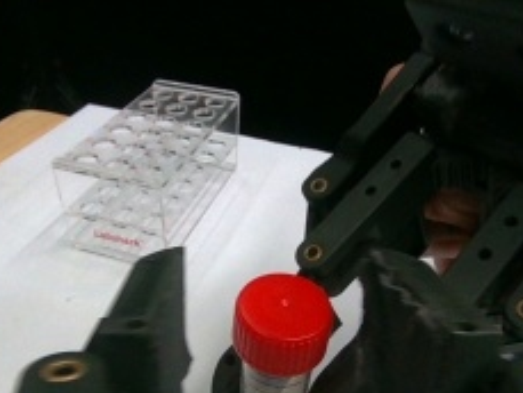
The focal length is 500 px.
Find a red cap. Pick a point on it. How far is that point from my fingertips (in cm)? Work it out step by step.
Where the fingertips would meet: pixel (272, 305), depth: about 11.4 cm
Red cap: pixel (282, 311), depth: about 10.5 cm
Ahead = object depth - fingertip depth = 10.5 - 11.4 = -0.9 cm
Right of the fingertips: about 0.1 cm
Down from the fingertips: about 0.1 cm
Total distance = sqrt(ahead^2 + right^2 + down^2) = sqrt((-0.9)^2 + 0.1^2 + 0.1^2) = 0.9 cm
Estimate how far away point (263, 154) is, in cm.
49.0
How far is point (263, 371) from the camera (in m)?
0.108
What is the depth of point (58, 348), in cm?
30.4
